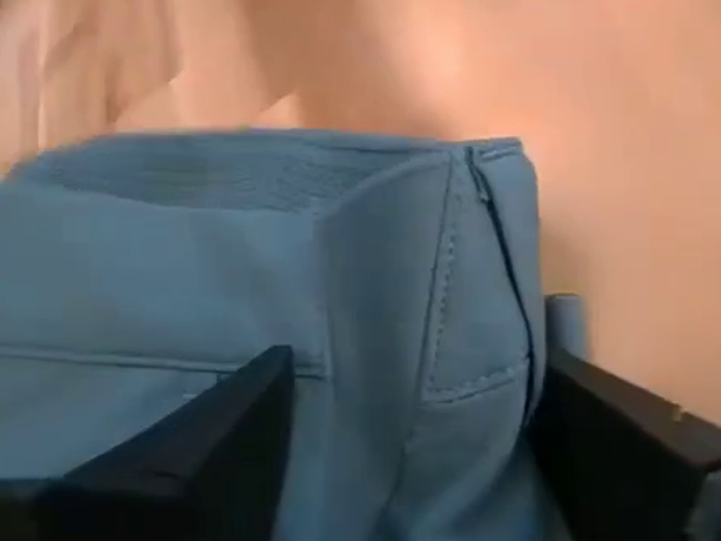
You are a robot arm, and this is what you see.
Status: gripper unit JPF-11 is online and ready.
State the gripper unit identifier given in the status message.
The gripper unit identifier is JPF-11.
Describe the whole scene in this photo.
A blue-grey piece of fabric with stitched seams lies on a peach-orange surface that looks wrinkled at the upper left. Two black gripper fingers reach in from the bottom left and the lower right, close to the fabric.
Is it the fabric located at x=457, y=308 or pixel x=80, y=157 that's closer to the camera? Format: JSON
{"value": "fabric located at x=457, y=308"}
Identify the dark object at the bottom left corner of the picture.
It is a black gripper finger, blurred because it is close to the camera.
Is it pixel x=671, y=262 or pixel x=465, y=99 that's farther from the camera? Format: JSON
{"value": "pixel x=465, y=99"}
